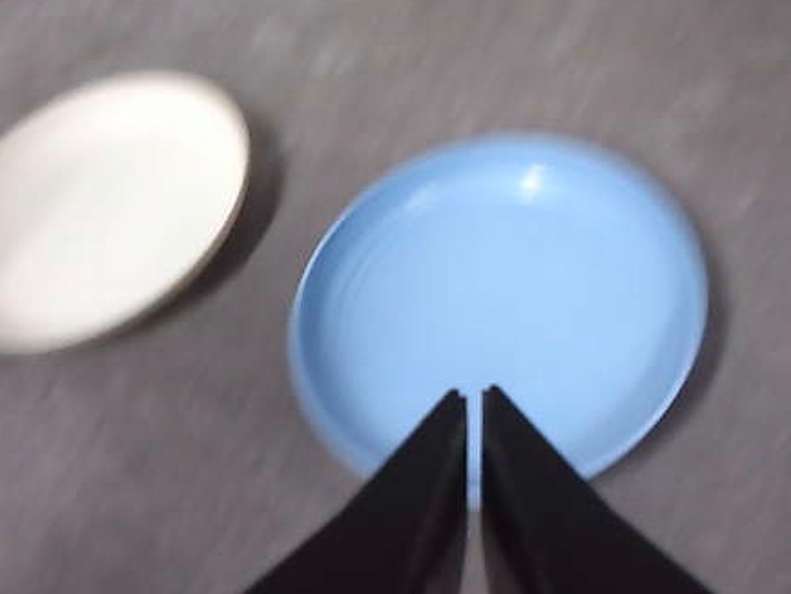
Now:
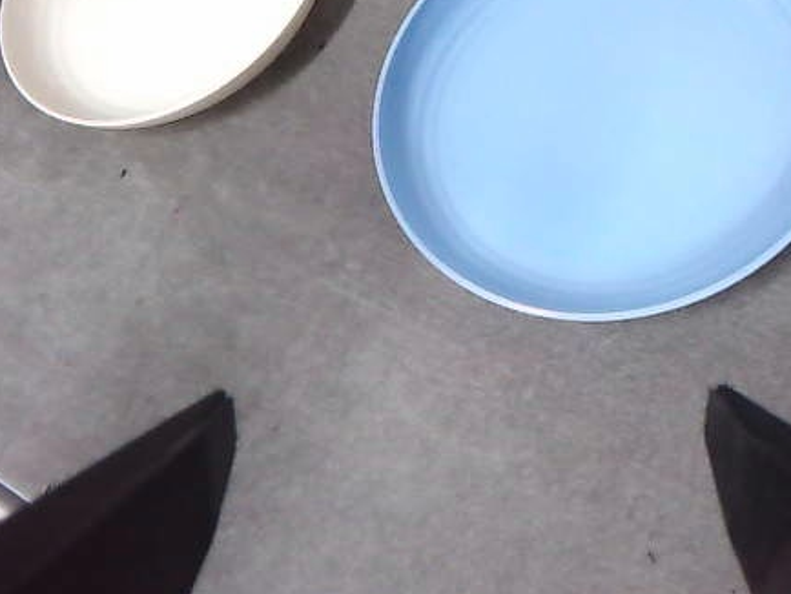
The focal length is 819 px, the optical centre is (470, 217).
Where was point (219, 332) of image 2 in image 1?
[137, 544]
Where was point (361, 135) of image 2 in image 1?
[281, 345]
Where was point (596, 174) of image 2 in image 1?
[494, 369]
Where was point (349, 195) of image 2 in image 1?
[269, 401]
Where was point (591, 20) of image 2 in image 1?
[482, 239]
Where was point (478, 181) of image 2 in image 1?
[389, 381]
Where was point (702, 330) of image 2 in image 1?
hidden
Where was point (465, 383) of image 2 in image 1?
hidden
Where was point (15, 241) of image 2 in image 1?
out of view
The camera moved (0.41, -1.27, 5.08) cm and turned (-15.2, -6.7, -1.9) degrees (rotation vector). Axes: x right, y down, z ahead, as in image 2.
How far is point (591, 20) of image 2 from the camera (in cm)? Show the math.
In image 1: (482, 239)
Lens distortion: small
With the camera's turn undone = (482, 239) rotated by (15.2, 6.7, 1.9) degrees = (584, 19)
Parallax in x = 584 - 591 = -7 px, too small to triangulate
Estimated depth: about 37.7 cm
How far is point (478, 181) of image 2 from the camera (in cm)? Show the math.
In image 1: (389, 381)
Lens distortion: small
With the camera's turn undone = (389, 381) rotated by (15.2, 6.7, 1.9) degrees = (484, 160)
Parallax in y = 160 - 181 = -21 px
Pixels from centre = 160 - 217 = -57 px
Depth = (focal length * move down - pixels from centre * move ahead) / parallax = (819 * (-1.27) - (-57) * 5.08) / (-21) = (-1040.13 - (-289.56)) / (-21) = -750.57 / (-21) = 35.7 cm
